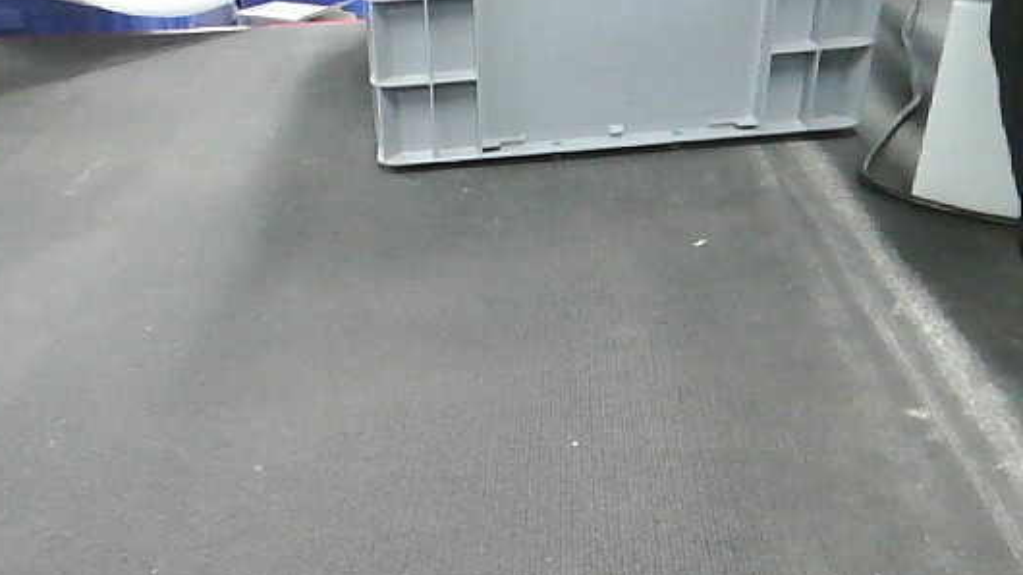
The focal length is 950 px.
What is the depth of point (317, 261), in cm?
66.0
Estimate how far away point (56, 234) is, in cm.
74.1
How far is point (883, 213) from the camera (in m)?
0.64
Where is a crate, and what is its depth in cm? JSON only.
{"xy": [506, 54], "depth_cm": 74.5}
